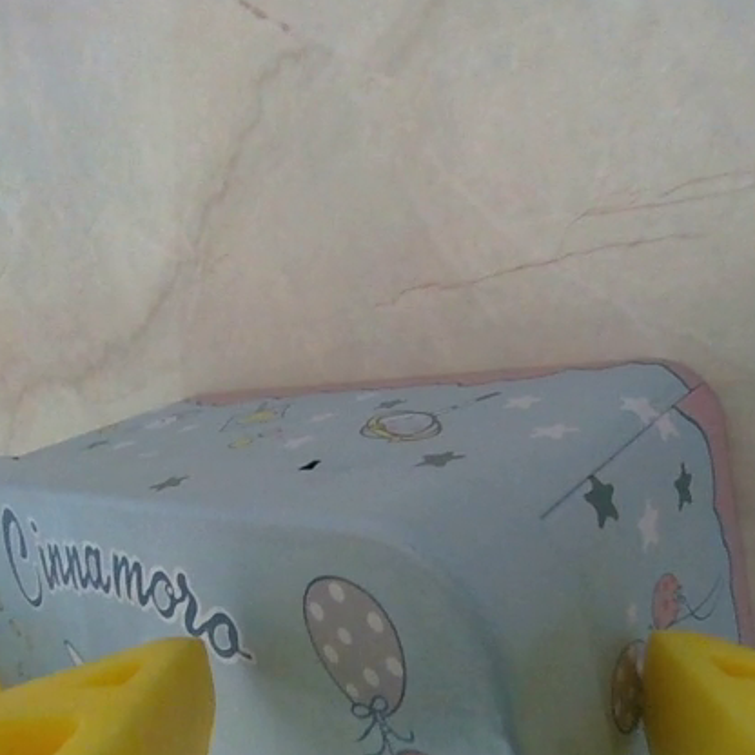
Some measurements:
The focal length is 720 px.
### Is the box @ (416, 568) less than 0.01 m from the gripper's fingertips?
no

